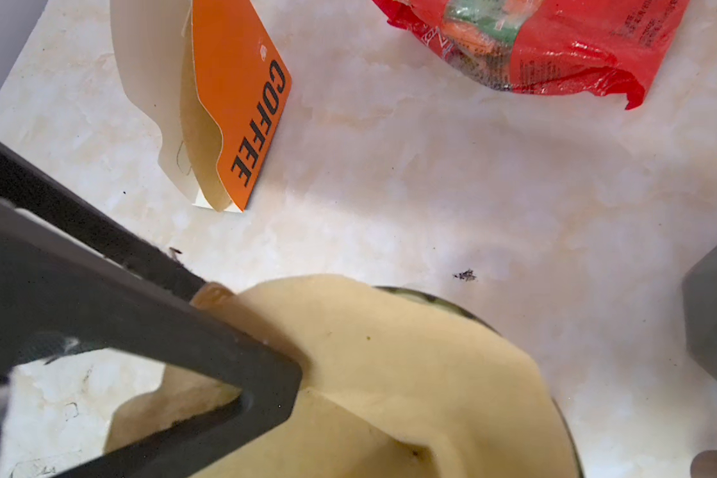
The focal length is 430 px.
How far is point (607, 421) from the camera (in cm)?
21.8
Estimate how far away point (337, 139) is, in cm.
31.0
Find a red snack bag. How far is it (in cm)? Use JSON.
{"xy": [536, 16], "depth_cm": 24.2}
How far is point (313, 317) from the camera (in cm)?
10.8
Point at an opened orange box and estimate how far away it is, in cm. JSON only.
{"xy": [238, 86], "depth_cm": 27.9}
